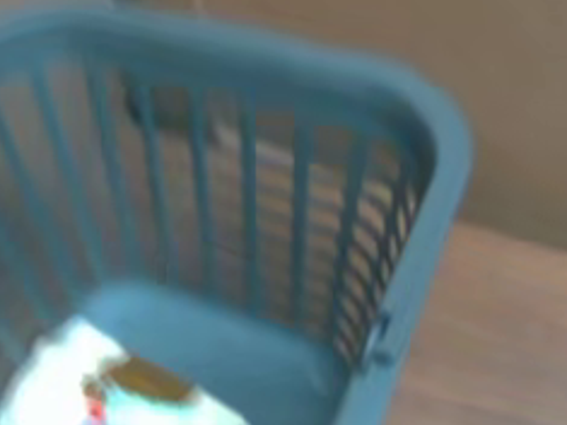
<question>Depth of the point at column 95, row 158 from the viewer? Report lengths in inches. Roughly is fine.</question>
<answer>22 in</answer>
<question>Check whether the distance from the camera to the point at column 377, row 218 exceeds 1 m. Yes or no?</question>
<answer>no</answer>
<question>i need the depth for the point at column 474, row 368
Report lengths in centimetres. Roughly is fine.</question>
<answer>62 cm</answer>
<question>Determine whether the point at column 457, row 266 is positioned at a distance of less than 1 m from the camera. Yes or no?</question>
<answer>yes</answer>
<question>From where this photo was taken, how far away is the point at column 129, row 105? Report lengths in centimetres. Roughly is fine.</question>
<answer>53 cm</answer>
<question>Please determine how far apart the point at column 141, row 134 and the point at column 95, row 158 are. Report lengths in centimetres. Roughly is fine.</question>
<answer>4 cm</answer>
